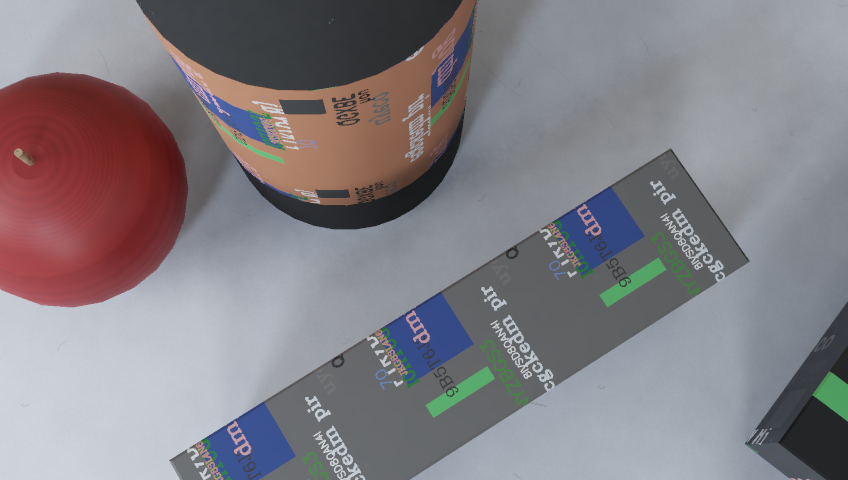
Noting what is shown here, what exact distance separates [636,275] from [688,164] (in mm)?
110

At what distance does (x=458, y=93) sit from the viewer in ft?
1.059

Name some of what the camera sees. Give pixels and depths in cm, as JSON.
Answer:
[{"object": "box", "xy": [485, 340], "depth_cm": 30.5}]

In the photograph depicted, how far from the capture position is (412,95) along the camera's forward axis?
0.907 ft

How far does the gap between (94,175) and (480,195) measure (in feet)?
0.463

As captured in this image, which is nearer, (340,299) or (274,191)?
(274,191)

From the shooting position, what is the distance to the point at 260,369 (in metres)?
0.389

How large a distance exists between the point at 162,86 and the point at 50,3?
0.056m

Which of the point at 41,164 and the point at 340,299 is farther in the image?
the point at 340,299

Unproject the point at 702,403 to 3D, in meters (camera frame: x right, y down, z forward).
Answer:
(0.100, 0.059, 0.387)

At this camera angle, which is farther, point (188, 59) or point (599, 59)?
point (599, 59)

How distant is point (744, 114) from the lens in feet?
1.339

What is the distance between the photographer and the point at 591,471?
0.382 metres

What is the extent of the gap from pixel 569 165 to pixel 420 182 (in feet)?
0.215

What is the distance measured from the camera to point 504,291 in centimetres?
30.8

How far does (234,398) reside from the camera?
387 millimetres

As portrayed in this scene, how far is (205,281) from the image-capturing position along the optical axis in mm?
395

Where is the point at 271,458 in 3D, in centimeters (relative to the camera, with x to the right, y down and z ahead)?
(-4.2, 6.1, 29.8)
